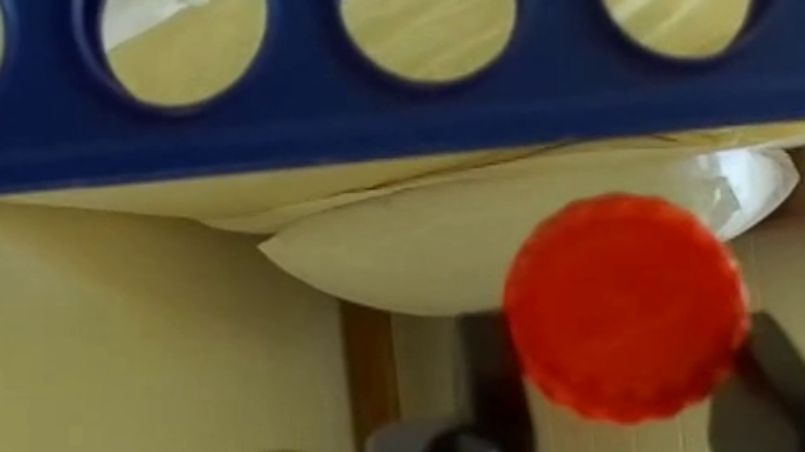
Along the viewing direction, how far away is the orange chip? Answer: 0.155m
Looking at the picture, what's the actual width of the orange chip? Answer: 0.030m
